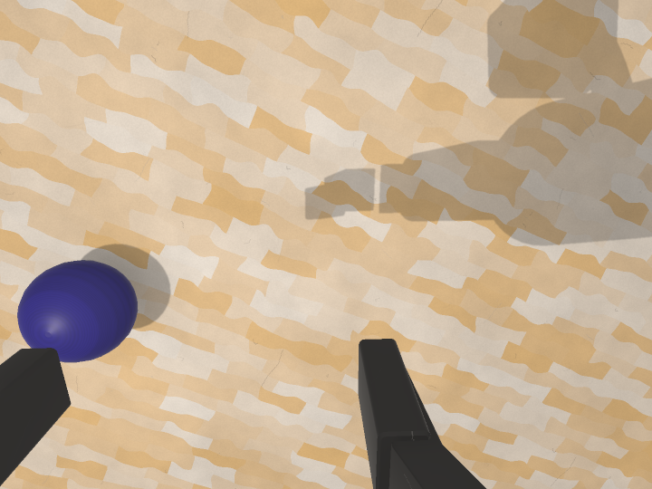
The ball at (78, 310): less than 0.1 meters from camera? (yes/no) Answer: No
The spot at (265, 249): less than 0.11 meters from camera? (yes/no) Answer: No
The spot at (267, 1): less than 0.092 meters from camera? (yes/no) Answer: No
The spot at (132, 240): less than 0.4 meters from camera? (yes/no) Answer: Yes
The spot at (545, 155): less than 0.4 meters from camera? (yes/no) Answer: Yes
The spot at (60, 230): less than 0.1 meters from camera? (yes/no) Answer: No
